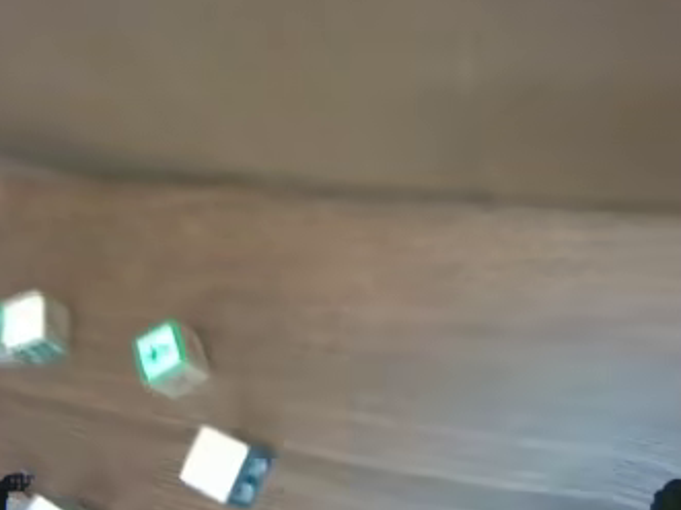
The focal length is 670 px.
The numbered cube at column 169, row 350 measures four centimetres across.
